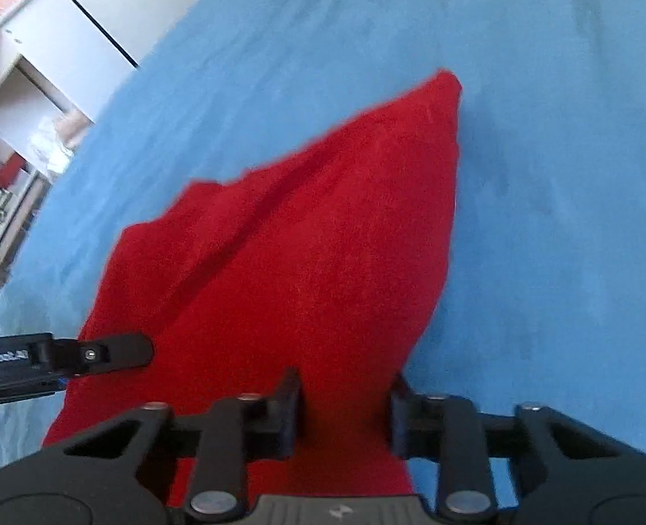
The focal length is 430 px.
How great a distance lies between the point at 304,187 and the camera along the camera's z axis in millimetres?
196

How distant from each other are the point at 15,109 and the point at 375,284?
1207 mm

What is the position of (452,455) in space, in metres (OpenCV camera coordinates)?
(0.023, 0.034, 0.069)

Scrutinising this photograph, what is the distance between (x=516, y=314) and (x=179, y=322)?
142mm

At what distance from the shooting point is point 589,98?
0.169 meters

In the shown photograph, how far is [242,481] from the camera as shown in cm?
6.2

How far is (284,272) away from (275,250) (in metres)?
0.014

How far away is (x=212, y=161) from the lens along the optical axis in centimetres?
28.5

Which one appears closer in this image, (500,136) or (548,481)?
(548,481)

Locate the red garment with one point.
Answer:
[322,265]

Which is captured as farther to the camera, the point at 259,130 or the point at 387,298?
the point at 259,130

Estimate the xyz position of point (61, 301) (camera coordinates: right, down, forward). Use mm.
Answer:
(-197, 27, 280)

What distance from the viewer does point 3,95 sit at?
0.851m

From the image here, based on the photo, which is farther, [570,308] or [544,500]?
[570,308]

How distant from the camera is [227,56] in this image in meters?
0.412

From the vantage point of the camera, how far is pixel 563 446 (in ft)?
0.234

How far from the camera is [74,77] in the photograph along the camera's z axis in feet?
2.450

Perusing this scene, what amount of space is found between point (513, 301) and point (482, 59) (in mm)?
162
